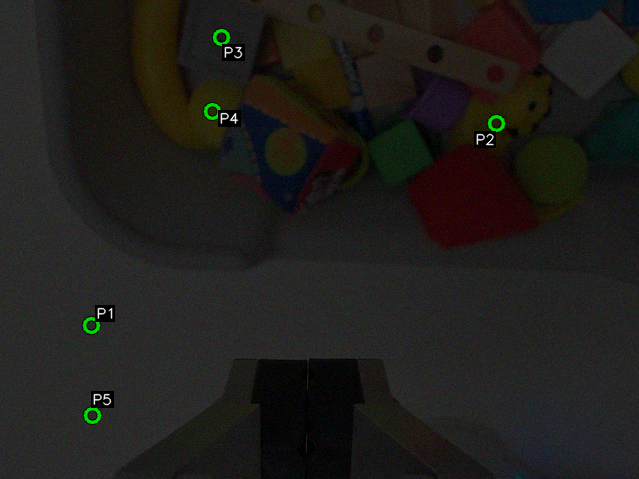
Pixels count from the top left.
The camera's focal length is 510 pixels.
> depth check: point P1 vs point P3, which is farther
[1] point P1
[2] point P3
1
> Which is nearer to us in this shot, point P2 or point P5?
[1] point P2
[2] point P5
1
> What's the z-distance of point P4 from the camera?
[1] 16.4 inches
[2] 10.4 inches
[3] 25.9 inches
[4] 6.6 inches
1
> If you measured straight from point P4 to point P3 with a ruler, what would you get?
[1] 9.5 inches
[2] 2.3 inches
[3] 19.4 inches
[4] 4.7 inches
2
